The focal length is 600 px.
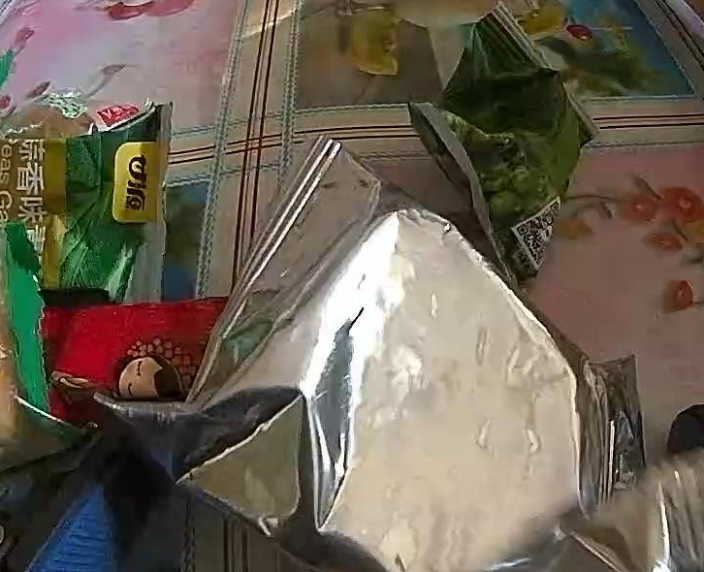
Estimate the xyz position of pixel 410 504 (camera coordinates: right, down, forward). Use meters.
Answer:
(0.008, 0.031, 0.081)

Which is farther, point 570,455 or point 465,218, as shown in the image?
point 465,218

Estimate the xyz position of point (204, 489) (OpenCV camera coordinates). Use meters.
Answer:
(-0.022, 0.030, 0.083)

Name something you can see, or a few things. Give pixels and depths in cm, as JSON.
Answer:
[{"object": "silver foil bag", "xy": [430, 392], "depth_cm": 8.8}, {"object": "red packet", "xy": [119, 343], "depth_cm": 11.2}]

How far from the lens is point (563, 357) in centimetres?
9.4

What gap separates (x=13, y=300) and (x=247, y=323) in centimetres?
5.2

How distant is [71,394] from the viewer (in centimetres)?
10.7

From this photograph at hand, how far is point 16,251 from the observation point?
114 mm

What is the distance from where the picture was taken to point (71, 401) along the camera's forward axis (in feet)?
0.351

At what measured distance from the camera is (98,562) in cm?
8.3

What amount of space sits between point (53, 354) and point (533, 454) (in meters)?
0.094

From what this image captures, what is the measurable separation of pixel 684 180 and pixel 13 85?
0.239 meters

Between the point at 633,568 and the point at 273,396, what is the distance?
0.195ft

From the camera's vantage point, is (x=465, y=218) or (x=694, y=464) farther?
(x=465, y=218)

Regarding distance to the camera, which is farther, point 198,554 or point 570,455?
point 198,554

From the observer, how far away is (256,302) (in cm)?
9.6

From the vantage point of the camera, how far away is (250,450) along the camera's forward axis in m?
0.083

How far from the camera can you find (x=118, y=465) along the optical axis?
9.3 centimetres
